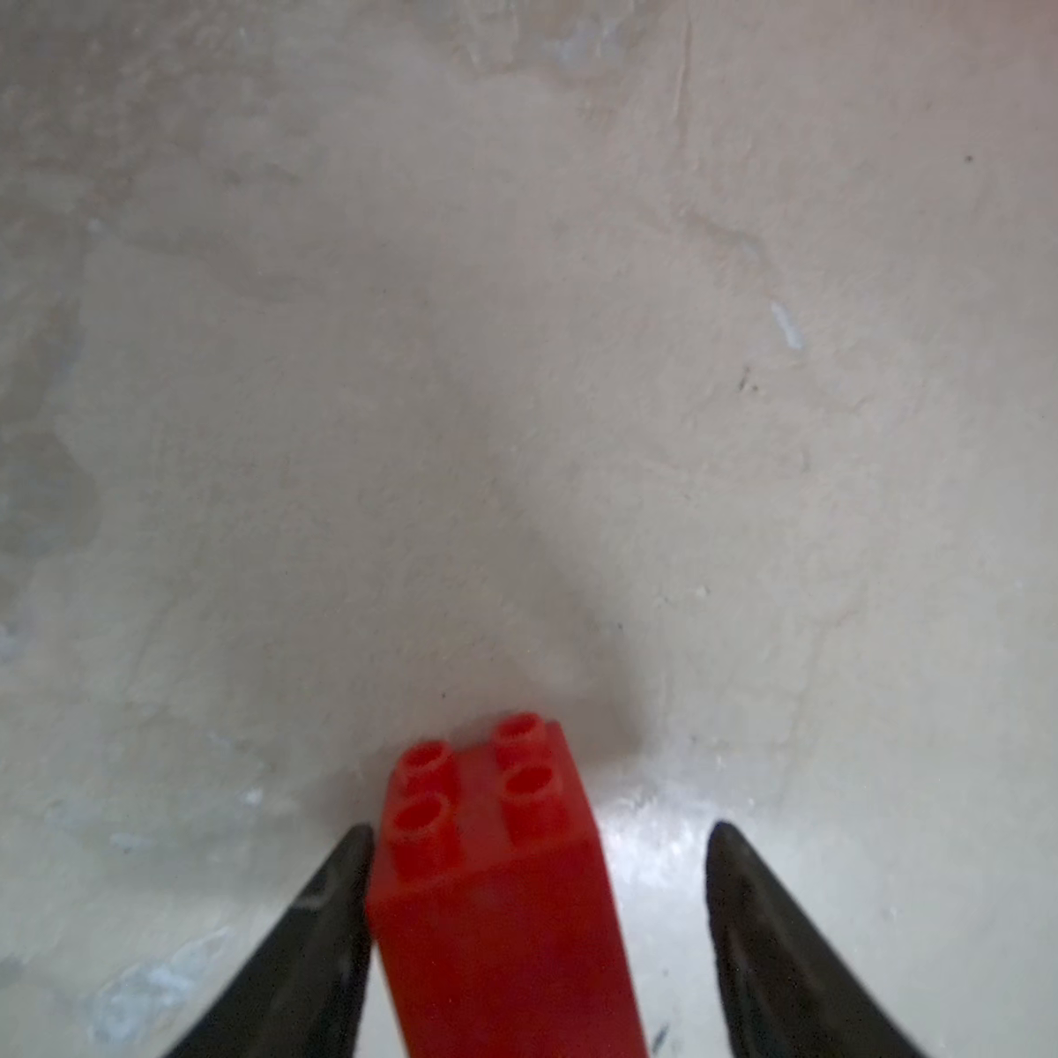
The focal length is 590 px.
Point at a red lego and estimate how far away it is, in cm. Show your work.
Location: (494, 923)
Endpoints: (372, 933), (607, 880)
Span in pixels = √((607 − 372)² + (933 − 880)²) = 241 px
Real span ≈ 3.0 cm
Distance from the camera = focal length × real span / span in pixels = 590 × 3.0 / 241 = 7.3 cm
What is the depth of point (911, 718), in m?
0.12
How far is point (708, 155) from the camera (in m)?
0.10
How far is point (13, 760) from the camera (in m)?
0.10
